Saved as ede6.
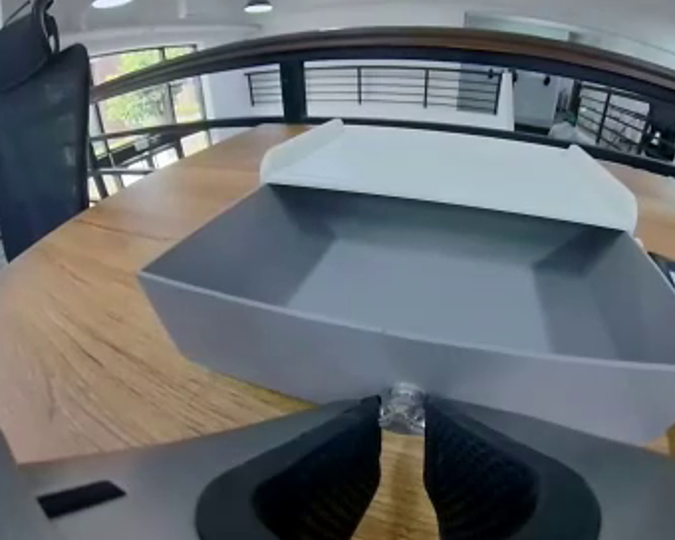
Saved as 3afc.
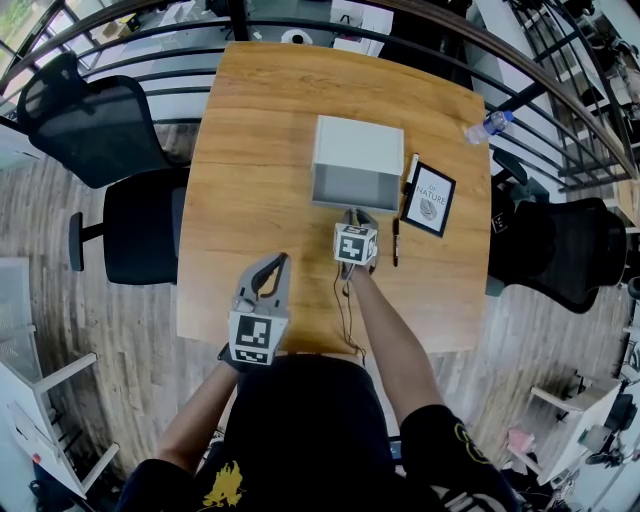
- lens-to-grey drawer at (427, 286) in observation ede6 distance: 17.8 centimeters
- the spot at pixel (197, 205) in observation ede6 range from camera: 34.6 centimeters
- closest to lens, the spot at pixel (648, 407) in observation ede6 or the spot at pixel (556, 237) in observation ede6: the spot at pixel (648, 407) in observation ede6
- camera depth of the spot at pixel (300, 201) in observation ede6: 21.8 centimeters
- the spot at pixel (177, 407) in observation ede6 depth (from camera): 14.8 centimeters
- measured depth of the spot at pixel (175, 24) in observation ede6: 407.7 centimeters
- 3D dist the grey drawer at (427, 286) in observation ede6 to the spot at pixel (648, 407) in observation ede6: 13.4 centimeters
